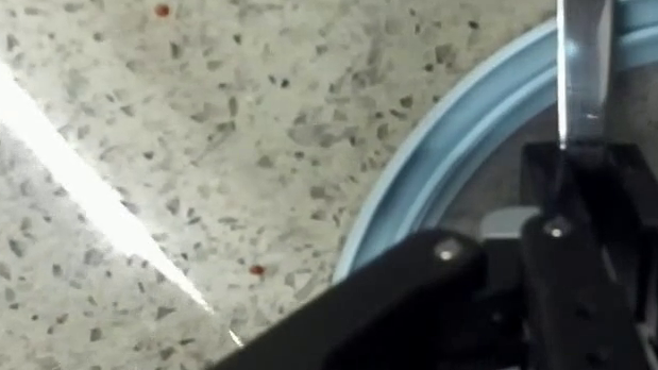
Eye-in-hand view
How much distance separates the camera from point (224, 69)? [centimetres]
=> 17.0 centimetres
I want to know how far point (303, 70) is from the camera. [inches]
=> 6.7 inches
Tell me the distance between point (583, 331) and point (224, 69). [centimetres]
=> 10.3 centimetres
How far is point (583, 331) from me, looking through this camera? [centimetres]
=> 9.2 centimetres
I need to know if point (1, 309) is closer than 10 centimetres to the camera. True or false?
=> False
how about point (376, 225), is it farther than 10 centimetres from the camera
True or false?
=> True
